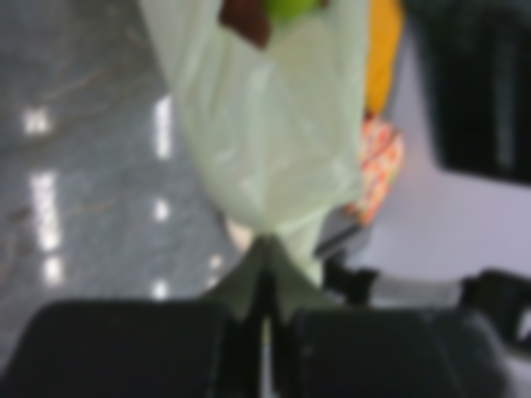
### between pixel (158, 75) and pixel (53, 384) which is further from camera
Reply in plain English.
That would be pixel (158, 75).

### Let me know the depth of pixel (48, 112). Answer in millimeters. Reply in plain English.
Pixel (48, 112) sits about 221 mm away.

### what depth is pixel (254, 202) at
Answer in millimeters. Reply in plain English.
154 mm or so.

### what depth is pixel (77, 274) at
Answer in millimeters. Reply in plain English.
About 269 mm.

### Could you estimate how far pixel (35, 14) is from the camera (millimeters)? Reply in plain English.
Roughly 201 mm from the viewpoint.

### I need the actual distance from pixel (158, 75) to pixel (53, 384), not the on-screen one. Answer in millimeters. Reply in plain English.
I'd say 291 mm.

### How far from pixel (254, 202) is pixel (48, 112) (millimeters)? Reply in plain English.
Best guess: 171 mm.

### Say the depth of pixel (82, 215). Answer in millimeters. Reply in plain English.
Close to 259 mm.

